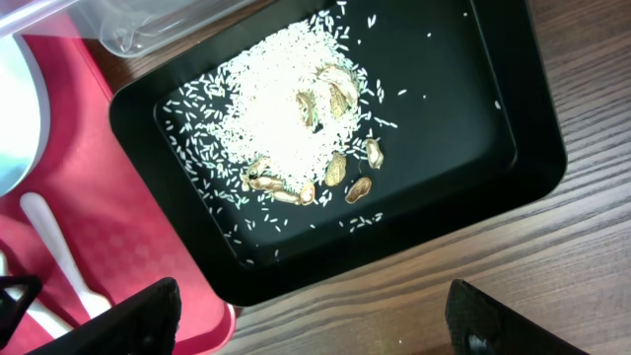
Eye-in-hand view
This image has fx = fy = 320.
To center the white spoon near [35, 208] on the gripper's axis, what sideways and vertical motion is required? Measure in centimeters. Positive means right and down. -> [-24.2, 6.9]
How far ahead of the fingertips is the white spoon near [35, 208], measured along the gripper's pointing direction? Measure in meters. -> 0.166
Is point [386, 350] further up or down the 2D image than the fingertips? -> down
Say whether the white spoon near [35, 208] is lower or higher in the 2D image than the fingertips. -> higher
